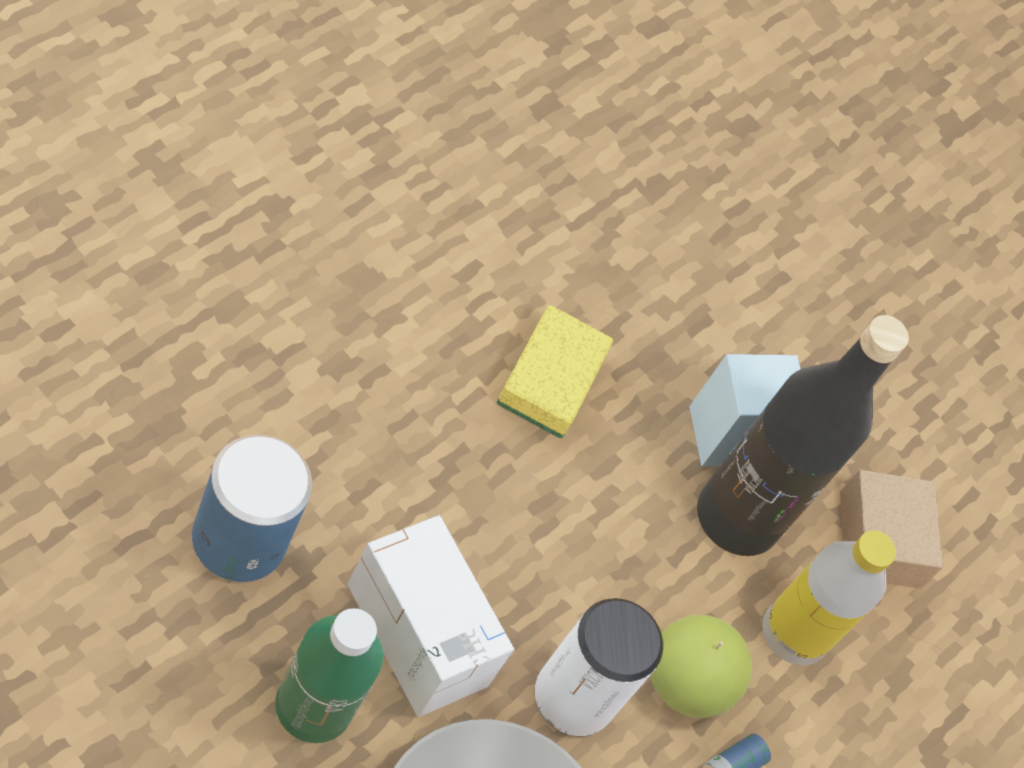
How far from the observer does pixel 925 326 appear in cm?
194.6

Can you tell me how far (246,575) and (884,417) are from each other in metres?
0.601

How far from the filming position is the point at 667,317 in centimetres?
187.1

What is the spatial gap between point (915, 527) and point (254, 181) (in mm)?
629

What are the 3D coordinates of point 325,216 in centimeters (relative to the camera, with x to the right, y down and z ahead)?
(-15.9, -14.3, 182.5)

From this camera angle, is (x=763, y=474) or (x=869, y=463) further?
(x=869, y=463)

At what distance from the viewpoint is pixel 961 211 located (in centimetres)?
202.7

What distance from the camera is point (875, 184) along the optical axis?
2014mm

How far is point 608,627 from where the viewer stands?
156.5cm

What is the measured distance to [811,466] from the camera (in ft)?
5.370

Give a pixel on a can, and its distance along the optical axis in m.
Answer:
(598, 667), 1.549 m

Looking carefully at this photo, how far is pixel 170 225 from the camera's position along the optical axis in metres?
1.778

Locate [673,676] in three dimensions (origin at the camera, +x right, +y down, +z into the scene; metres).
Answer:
(0.124, 0.224, 1.636)

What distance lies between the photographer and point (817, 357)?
189.5cm

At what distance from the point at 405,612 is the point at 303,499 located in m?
0.113

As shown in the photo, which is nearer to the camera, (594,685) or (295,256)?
(594,685)

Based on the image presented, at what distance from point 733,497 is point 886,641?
187 millimetres

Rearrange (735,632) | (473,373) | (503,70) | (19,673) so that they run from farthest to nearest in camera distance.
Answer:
(503,70)
(473,373)
(735,632)
(19,673)
